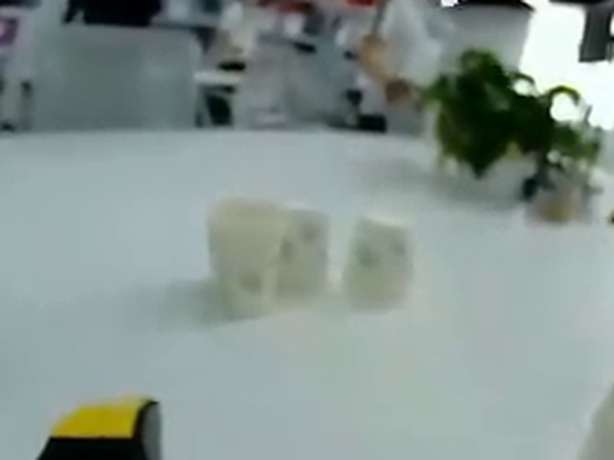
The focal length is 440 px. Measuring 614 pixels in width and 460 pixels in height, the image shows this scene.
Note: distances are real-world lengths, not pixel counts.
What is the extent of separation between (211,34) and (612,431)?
17.087ft

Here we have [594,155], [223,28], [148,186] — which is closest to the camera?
[148,186]

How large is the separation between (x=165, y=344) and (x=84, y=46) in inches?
35.50

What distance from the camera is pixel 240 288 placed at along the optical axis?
1.206 ft

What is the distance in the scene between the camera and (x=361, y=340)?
1.202ft

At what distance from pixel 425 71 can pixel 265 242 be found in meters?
1.38

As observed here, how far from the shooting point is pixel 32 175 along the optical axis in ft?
2.09

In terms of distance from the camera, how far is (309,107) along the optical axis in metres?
2.74

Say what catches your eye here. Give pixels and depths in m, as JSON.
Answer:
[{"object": "white bench", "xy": [55, 327], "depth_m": 0.317}, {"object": "potted plant", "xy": [513, 117], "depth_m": 0.736}, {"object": "paper cups", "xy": [298, 252], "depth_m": 0.415}]

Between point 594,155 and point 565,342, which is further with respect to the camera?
point 594,155

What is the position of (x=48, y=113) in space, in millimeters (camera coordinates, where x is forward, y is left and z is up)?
(908, 632, 263)

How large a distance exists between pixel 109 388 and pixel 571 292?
52.1cm

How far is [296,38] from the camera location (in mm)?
4801

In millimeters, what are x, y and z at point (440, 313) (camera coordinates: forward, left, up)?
(423, -131, -84)

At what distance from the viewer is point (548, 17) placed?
444.8 cm

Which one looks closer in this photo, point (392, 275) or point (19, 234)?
point (392, 275)

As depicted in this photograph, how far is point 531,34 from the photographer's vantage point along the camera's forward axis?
4.65 m

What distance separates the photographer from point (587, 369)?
0.34 meters
